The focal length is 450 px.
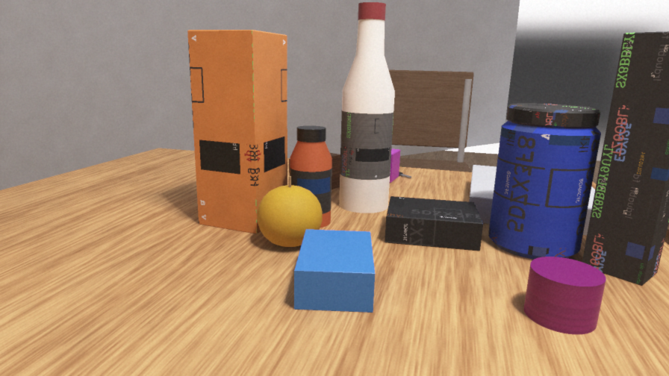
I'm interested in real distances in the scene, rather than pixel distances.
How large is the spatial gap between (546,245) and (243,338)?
27.3cm

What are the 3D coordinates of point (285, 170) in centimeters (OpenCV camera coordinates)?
(-5.4, -1.9, 49.6)

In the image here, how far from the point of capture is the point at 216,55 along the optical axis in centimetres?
42.0

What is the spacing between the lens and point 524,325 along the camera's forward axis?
30.3 cm

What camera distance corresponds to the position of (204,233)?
0.450 meters

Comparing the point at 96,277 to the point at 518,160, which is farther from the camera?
the point at 518,160

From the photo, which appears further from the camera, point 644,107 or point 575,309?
point 644,107

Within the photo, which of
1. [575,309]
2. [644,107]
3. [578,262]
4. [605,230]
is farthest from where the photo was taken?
[605,230]

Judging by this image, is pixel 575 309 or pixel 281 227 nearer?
pixel 575 309

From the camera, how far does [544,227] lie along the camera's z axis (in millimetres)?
394

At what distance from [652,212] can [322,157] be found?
28.4 centimetres

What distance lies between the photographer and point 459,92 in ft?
6.374

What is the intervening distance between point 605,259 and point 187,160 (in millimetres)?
636

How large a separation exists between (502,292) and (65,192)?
53.3 centimetres

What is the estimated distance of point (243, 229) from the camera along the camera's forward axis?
45.6cm

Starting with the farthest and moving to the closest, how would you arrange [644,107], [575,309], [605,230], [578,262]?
[605,230] > [644,107] > [578,262] > [575,309]

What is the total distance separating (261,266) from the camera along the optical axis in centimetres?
38.0

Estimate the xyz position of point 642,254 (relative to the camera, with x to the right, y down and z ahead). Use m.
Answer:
(0.245, 0.053, 0.358)

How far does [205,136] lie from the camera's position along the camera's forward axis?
44.6 cm

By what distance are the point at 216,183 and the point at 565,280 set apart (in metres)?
0.321

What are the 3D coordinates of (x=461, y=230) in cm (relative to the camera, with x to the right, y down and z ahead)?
(11.9, 3.9, 42.1)

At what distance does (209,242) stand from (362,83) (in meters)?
0.231

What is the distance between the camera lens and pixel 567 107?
1.305ft
